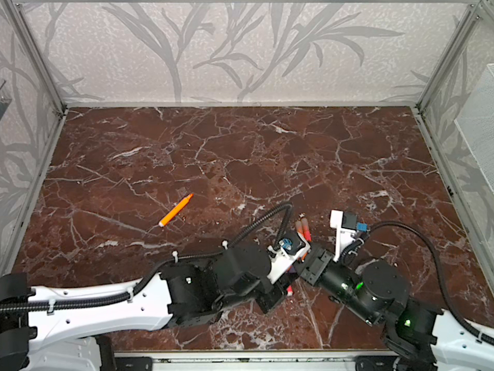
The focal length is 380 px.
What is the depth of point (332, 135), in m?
1.165
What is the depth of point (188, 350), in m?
0.792
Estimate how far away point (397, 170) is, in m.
1.080
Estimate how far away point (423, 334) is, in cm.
57.7
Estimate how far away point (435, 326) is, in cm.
57.9
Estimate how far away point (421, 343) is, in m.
0.573
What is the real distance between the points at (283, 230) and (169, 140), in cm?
61.2
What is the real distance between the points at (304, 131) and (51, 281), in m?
0.791
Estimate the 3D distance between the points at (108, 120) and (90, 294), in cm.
79.6
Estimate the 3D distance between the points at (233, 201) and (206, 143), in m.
0.213
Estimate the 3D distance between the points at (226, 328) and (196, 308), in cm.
32.6
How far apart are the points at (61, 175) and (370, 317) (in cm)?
84.9
